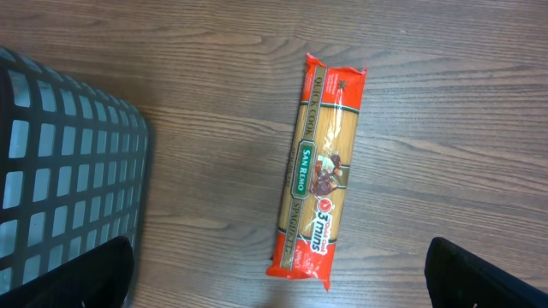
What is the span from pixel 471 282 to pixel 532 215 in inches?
16.98

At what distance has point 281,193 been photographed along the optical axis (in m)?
0.41

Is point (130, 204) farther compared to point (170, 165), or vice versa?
point (170, 165)

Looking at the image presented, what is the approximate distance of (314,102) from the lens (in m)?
0.38

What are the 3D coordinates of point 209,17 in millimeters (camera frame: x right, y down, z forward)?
(-101, -211, 423)

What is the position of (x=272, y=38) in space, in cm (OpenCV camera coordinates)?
(-0.4, -17.4, 41.3)

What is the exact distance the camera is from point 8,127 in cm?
18.5

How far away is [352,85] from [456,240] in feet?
0.86

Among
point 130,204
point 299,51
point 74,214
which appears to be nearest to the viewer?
point 74,214

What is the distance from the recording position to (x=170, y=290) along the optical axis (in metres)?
0.44

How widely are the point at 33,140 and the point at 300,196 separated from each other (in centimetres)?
28.3

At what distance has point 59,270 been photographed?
0.07 meters

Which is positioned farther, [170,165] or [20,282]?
[170,165]

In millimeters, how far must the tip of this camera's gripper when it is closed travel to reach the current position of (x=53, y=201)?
232

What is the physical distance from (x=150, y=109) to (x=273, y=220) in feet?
0.85

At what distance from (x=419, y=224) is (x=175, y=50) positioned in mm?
447

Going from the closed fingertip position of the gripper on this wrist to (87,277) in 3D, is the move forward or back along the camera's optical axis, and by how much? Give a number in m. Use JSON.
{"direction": "back", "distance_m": 0.026}

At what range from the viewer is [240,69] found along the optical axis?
0.42 m

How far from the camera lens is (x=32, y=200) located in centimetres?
21.2

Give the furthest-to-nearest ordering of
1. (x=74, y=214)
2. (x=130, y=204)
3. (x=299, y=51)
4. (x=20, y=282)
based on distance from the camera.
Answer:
(x=299, y=51), (x=130, y=204), (x=74, y=214), (x=20, y=282)

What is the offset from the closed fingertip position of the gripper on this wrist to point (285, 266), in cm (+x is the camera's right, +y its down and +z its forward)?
(1.5, 11.9, 28.5)

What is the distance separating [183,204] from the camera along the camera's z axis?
43.3 cm

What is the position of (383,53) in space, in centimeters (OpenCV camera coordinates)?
(15.4, -14.5, 39.6)

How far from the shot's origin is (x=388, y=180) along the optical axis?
1.305ft

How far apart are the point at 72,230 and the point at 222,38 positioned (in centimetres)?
31.6

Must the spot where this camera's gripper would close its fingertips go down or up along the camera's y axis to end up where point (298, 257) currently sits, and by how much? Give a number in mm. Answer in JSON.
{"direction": "down", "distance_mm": 104}
